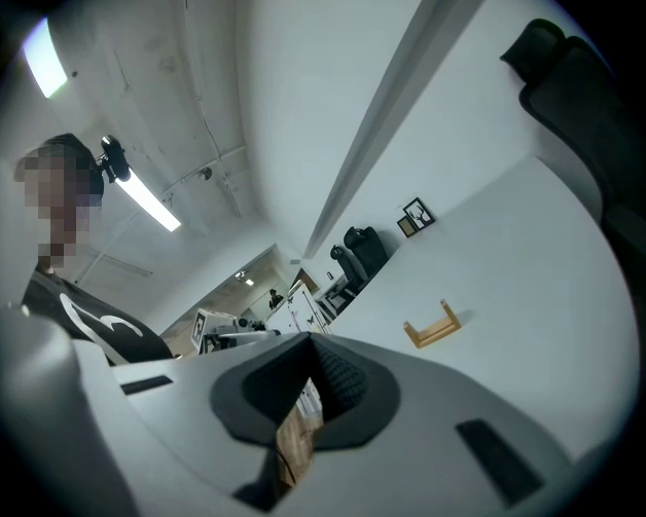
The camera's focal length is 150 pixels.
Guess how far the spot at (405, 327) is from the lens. Estimated at 0.279 m.
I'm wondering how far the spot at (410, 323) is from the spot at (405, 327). approx 0.096 m
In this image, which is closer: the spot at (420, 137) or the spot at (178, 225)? The spot at (420, 137) is closest.
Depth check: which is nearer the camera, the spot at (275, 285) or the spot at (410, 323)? The nearer one is the spot at (410, 323).
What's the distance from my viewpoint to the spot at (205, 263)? 2.567 m.
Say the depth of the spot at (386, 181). It's about 0.968 m away.
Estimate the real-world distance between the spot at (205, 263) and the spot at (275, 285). approx 2.219 m
